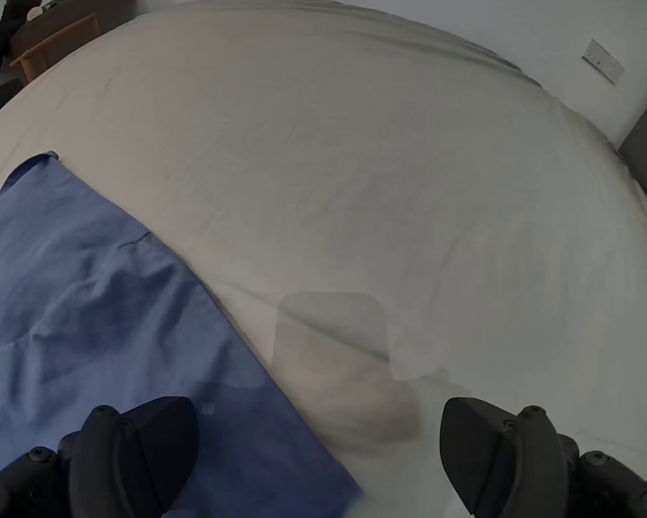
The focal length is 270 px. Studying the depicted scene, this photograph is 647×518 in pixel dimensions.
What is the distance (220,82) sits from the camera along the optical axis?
24.8 cm

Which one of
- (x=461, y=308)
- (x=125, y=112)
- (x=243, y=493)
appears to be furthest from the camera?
(x=125, y=112)

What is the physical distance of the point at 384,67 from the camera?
315 millimetres

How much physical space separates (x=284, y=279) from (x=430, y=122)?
22.7cm

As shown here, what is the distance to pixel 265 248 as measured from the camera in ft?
0.482

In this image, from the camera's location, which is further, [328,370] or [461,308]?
[461,308]

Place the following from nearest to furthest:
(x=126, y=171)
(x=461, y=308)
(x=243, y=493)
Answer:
(x=243, y=493) < (x=461, y=308) < (x=126, y=171)

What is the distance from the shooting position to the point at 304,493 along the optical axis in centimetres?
8.8

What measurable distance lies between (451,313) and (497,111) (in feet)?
1.174

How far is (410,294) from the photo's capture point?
0.143 metres

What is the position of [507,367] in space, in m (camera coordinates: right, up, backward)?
(0.109, -0.062, -0.126)

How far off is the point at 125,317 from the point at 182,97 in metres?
0.237

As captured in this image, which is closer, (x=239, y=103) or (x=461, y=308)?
(x=461, y=308)

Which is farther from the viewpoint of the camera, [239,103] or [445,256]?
[239,103]

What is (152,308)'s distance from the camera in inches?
4.72

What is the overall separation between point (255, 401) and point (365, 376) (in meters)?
0.052

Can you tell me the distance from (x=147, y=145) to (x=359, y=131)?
7.14 inches

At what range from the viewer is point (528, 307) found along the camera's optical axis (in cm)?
14.8

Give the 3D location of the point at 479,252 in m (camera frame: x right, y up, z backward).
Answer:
(0.106, 0.006, -0.165)

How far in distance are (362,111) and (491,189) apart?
13.9cm

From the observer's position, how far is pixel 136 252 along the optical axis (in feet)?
0.438

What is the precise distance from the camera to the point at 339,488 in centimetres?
9.0

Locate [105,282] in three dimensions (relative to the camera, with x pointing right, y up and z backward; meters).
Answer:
(-0.125, -0.011, -0.122)
